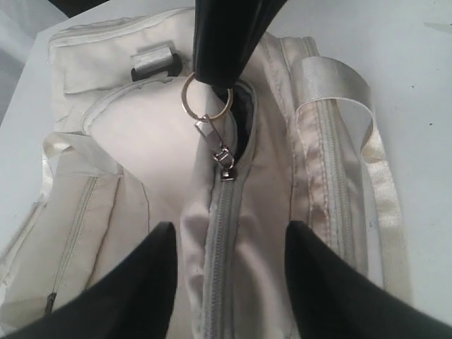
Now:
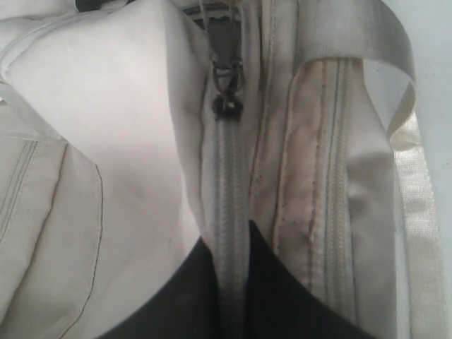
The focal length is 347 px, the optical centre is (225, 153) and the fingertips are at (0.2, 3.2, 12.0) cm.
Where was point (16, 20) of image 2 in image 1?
[92, 91]
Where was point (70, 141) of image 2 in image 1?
[131, 171]
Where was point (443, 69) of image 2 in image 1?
[403, 103]
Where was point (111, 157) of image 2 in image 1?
[160, 181]
